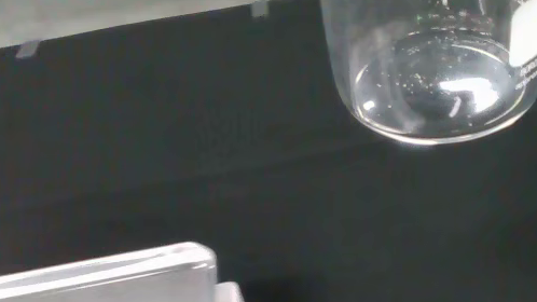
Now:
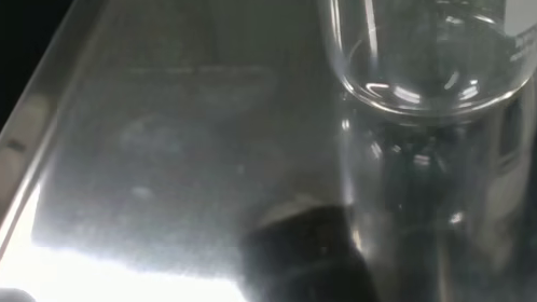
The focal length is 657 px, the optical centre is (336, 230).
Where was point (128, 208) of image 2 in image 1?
out of view
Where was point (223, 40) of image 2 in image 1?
out of view
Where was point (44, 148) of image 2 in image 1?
out of view
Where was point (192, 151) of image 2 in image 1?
out of view
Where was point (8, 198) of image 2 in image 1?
out of view
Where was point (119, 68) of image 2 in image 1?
out of view
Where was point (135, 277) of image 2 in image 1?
out of view
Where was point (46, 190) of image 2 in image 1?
out of view
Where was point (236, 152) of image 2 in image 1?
out of view
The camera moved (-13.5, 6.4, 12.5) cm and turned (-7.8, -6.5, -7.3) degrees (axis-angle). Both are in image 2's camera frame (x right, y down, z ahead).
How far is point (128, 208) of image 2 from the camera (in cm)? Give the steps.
Match in image 1: out of view, so can't triangulate
Depth ≈ 13.5 cm
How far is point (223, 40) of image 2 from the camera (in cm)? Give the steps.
Match in image 1: out of view, so can't triangulate
Depth ≈ 17.7 cm
